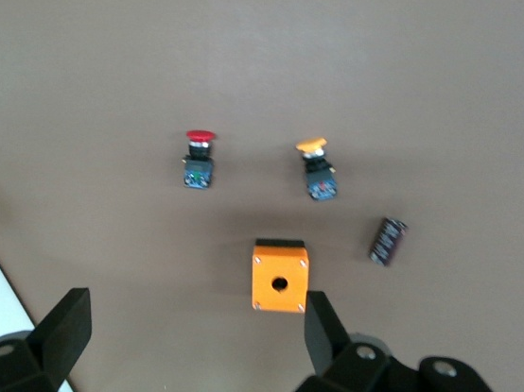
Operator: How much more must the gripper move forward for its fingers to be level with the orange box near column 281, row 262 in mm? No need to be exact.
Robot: 304
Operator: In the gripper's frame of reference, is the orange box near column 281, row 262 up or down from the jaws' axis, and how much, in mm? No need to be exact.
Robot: down: 101
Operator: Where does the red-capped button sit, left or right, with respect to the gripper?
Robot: left
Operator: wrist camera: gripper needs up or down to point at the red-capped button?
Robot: up
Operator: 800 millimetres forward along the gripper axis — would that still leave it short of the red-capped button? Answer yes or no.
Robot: No.
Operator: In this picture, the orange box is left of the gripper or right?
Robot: right
